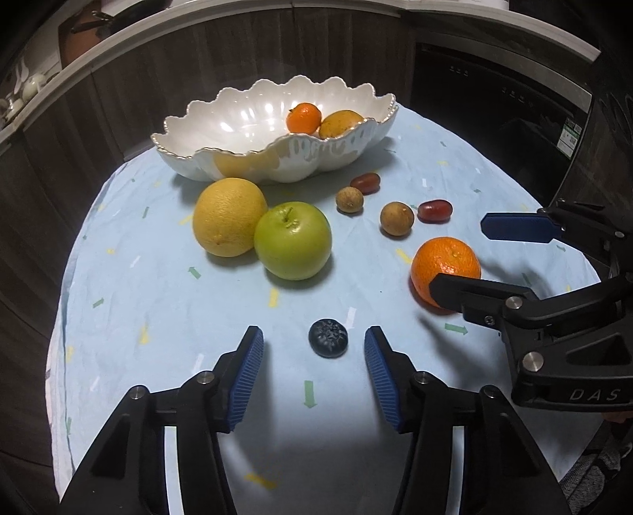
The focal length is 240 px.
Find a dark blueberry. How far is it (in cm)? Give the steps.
Position in the image: (328, 338)
Edge pixels: (328, 318), (328, 358)
Size in the image = 358 - 318 = 40 px
Actual size ≈ 2.1 cm
Depth = focal length * actual size / size in the image = 240 * 2.1 / 40 = 12.6 cm
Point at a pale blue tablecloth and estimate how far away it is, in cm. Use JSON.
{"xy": [130, 300], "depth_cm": 15.0}
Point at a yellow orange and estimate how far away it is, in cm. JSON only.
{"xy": [229, 216], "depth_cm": 14.0}
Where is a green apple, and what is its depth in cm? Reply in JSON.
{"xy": [292, 241], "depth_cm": 13.1}
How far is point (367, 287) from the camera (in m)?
0.153
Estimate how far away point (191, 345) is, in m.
0.131
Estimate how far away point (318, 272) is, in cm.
16.1
